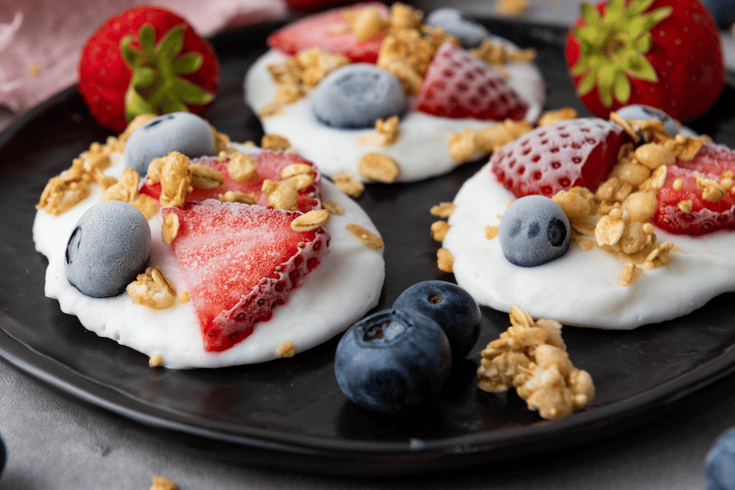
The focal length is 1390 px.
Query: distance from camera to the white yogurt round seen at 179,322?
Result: around 0.219 meters
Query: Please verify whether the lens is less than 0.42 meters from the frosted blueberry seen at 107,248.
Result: yes
